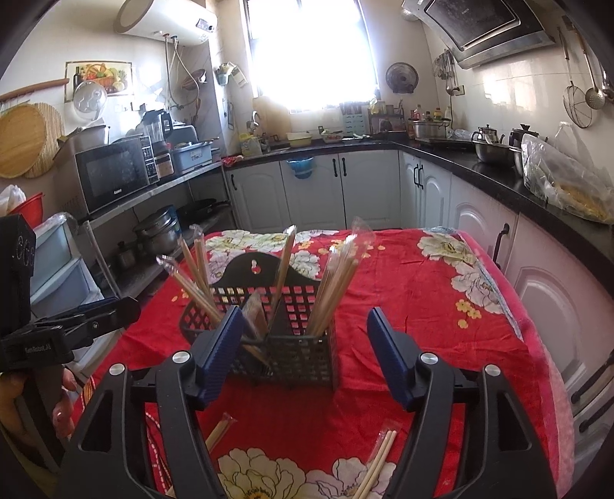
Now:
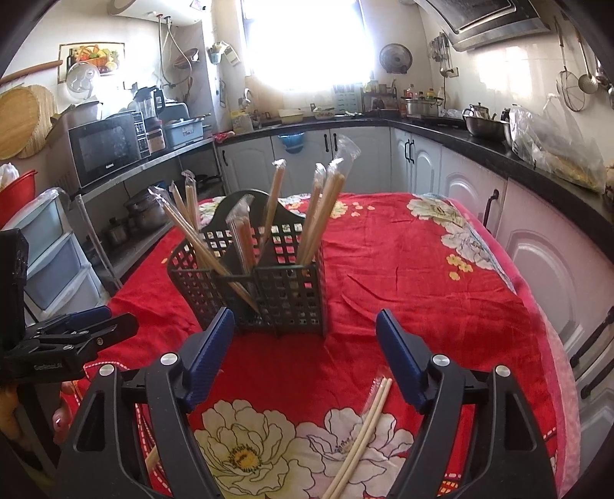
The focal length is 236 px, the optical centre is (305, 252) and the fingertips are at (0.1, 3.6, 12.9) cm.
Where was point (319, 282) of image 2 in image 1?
[329, 341]
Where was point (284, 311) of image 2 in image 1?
[296, 369]
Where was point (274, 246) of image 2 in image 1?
[286, 306]
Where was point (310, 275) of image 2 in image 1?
[321, 344]
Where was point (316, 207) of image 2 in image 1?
[329, 285]
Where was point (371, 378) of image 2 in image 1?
[377, 431]
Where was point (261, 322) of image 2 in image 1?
[273, 376]
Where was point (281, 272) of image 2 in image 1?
[293, 341]
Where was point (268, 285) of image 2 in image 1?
[280, 349]
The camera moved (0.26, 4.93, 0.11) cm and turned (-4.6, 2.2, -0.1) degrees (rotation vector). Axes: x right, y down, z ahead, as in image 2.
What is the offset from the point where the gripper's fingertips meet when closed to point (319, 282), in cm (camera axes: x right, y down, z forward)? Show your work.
Match in image 1: (329, 341)
Lens distortion: too large to triangulate
Depth ≈ 22.4 cm
Right of the camera = (x - centre x) * depth / focal length = (319 - 305) * 22.4 / 236 = 1.3 cm
Down from the camera = (y - centre y) * depth / focal length = (282 - 252) * 22.4 / 236 = 2.8 cm
Offset = (right, down, depth) - fingertips = (1.3, 2.8, 22.4) - (0.1, 3.6, 12.9) = (1.2, -0.8, 9.5) cm
Between the fingers? no
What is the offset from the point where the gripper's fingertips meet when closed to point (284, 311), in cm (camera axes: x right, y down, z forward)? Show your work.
Match in image 1: (296, 369)
Lens distortion: too large to triangulate
Depth ≈ 25.4 cm
Right of the camera ≈ -2.2 cm
Down from the camera ≈ 6.5 cm
Offset = (right, down, depth) - fingertips = (-2.2, 6.5, 25.4) - (0.1, 3.6, 12.9) = (-2.3, 2.9, 12.5) cm
Between the fingers? no
